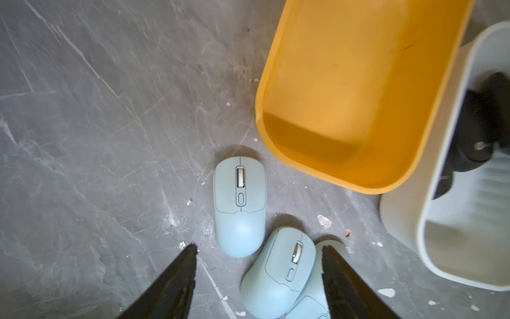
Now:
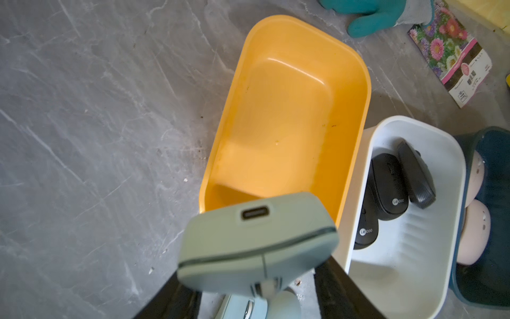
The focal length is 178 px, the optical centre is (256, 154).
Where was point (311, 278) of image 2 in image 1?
[362, 232]
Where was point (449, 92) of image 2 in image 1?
out of view
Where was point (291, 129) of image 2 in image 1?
[353, 51]
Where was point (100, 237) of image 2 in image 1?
[136, 160]
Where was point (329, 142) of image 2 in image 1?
[399, 69]
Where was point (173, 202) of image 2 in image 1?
[214, 128]
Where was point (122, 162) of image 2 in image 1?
[159, 76]
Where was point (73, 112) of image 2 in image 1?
[106, 13]
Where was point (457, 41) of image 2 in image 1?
out of view
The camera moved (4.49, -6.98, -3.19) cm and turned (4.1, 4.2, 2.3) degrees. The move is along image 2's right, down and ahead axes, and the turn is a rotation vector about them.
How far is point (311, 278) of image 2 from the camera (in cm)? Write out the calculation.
Same point in image 1: (362, 232)
Lens distortion: small, but non-square pixels can throw off triangulation
Depth ≈ 27.1 cm
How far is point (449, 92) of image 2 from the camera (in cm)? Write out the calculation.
Same point in image 1: out of view, so can't triangulate
Depth ≈ 33.2 cm
